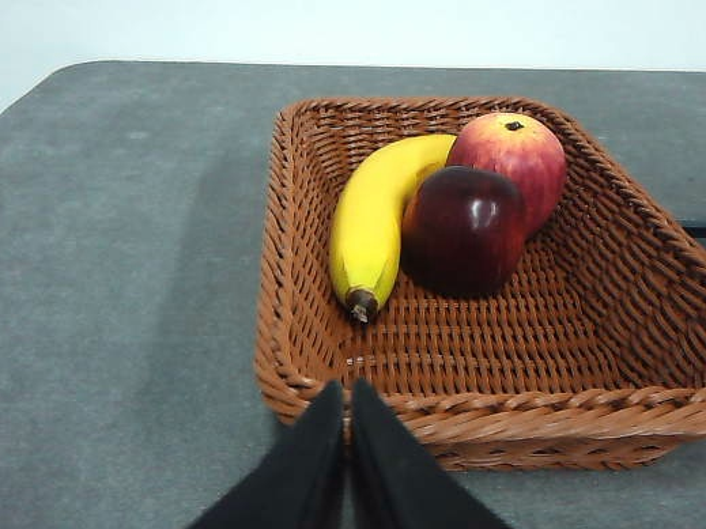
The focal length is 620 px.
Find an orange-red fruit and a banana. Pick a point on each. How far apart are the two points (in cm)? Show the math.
Orange-red fruit: pixel (514, 154), depth: about 33.8 cm
Banana: pixel (372, 215), depth: about 32.3 cm
Difference across the image: about 8.6 cm
Depth difference = 33.8 - 32.3 = 1.5 cm
Distance = sqrt(difference across the image^2 + depth difference^2) = sqrt(8.6^2 + 1.5^2) = 8.7 cm
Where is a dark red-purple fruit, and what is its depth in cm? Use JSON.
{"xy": [463, 230], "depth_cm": 30.2}
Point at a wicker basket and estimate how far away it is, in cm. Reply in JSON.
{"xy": [309, 331], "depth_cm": 24.9}
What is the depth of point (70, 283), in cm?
34.8
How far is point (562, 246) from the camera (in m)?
0.36
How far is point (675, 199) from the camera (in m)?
0.46
